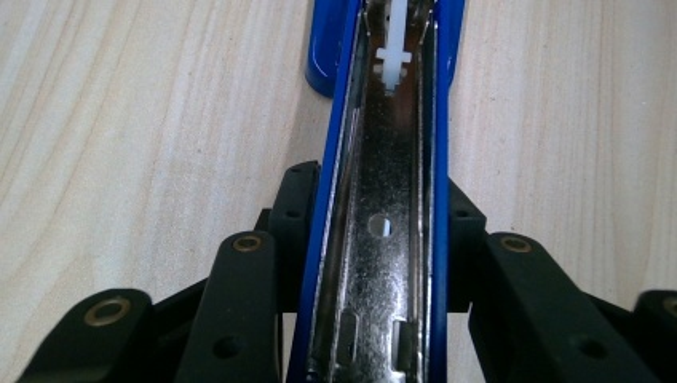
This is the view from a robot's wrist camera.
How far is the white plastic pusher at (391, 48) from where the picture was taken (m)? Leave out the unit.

0.081

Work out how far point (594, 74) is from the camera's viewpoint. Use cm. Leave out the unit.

12.6

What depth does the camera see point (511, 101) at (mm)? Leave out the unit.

123

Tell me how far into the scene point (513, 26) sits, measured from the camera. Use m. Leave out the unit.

0.129

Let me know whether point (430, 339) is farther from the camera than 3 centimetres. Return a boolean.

true

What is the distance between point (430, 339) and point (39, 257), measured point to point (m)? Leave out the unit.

0.119

